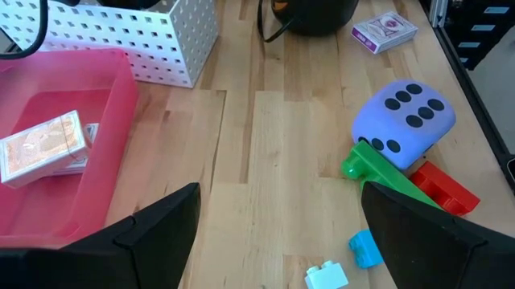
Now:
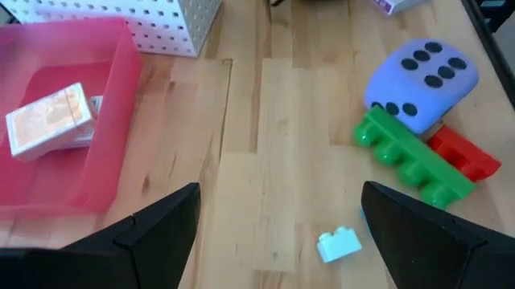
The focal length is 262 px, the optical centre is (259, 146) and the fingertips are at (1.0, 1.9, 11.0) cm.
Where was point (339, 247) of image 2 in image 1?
[326, 281]
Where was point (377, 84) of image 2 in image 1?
[364, 121]
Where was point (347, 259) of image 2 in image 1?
out of view
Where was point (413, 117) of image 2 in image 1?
[396, 153]
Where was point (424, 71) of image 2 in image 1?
[405, 111]
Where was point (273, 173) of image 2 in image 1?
[263, 204]
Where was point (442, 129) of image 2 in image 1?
[424, 165]
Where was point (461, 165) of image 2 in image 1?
[443, 201]
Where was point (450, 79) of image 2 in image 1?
[429, 120]
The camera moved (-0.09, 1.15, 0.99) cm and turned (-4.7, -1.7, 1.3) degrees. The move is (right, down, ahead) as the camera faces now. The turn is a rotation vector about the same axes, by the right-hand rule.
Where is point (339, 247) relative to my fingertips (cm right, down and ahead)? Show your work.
In image 1: (326, 281)
Lens distortion: small
With the camera's turn undone = (326, 281) rotated by (4.7, 1.7, -1.3) degrees = (334, 254)
Disparity in y = 254 - 247 = 7 px, too small to triangulate
Estimated depth: about 23.3 cm
Right of the camera = (x - centre x) * depth / focal length = (339 - 259) * 23.3 / 262 = 7.1 cm
Down from the camera = (y - centre y) * depth / focal length = (247 - 146) * 23.3 / 262 = 9.0 cm
Offset = (right, down, depth) - fingertips = (7.1, 9.0, 23.3) - (1.0, 1.9, 11.0) = (6.1, 7.1, 12.3) cm
Between the fingers? no
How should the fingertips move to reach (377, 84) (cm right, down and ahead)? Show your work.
In image 1: (364, 121)
Lens distortion: small
With the camera's turn undone = (364, 121) rotated by (4.7, 1.7, -1.3) degrees = (374, 96)
Disparity in y = 96 - 84 = 12 px
Pixels from centre = 96 - 146 = -50 px
Depth = (focal length * move down - pixels from centre * move ahead) / disparity = (262 * 1.15 - (-50) * 0.99) / 12 = (301.3 - (-49.5)) / 12 = 350.8 / 12 = 29.2 cm
Right of the camera: about 13.3 cm
Down from the camera: about -7.0 cm
Offset = (right, down, depth) - fingertips = (13.3, -7.0, 29.2) - (1.0, 1.9, 11.0) = (12.3, -8.9, 18.2) cm
Between the fingers? no
